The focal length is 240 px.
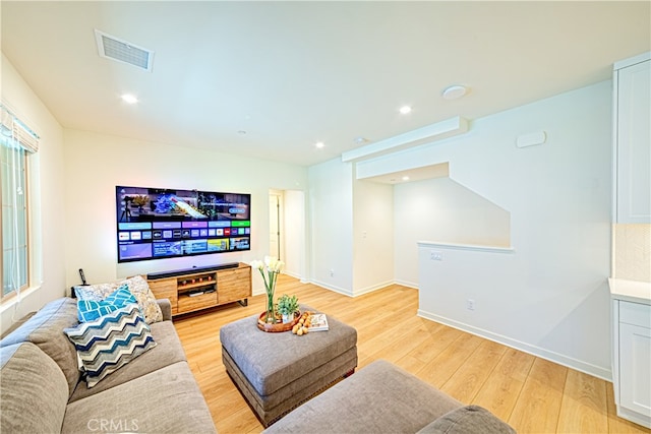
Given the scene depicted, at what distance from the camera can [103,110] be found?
2455mm

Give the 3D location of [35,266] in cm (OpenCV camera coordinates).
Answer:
(-256, 44, 212)

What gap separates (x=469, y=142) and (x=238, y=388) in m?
3.49

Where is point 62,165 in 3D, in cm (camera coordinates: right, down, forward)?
(-310, -61, 283)

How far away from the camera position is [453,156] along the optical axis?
304 centimetres

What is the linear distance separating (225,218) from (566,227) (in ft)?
14.1

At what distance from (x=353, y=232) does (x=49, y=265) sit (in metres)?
3.76

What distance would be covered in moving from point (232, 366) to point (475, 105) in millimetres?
3339

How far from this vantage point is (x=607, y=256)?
207 cm

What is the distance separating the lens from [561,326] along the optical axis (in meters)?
2.29

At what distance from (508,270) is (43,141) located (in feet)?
15.9

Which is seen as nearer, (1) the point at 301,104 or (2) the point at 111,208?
(1) the point at 301,104

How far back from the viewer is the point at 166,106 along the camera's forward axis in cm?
238

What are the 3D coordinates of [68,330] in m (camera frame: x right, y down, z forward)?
(-1.56, 0.69, 1.46)

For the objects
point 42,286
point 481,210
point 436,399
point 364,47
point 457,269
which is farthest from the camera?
point 481,210

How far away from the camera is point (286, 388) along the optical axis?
5.32 ft

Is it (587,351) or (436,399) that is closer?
(436,399)

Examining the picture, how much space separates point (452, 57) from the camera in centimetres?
171

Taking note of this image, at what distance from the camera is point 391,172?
3.79 m

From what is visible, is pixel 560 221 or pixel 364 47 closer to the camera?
pixel 364 47

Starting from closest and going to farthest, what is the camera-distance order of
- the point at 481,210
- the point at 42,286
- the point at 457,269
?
the point at 42,286, the point at 457,269, the point at 481,210

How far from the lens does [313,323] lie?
2078 mm

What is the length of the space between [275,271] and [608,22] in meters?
2.79
